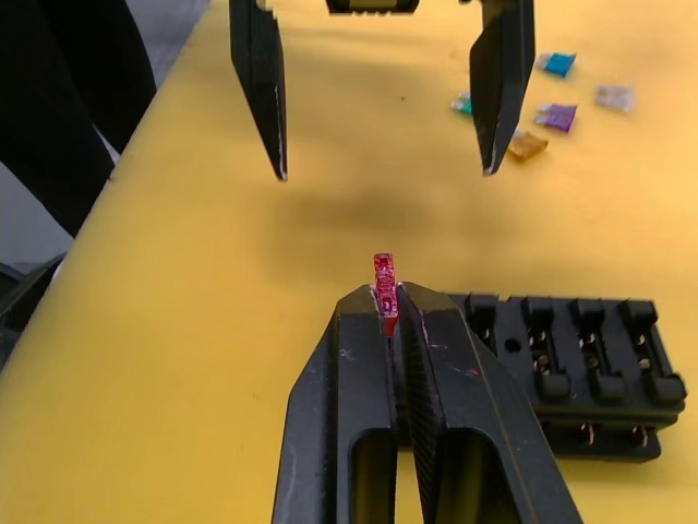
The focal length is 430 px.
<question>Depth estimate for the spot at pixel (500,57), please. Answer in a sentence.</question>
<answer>From the viewpoint of this photo, the spot at pixel (500,57) is 13.8 cm away.</answer>
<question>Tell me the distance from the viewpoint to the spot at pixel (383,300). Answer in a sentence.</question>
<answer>The spot at pixel (383,300) lies at roughly 9.7 cm from the camera.</answer>
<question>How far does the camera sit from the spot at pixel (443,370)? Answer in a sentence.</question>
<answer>The estimated depth of the spot at pixel (443,370) from the camera is 6.5 cm.</answer>
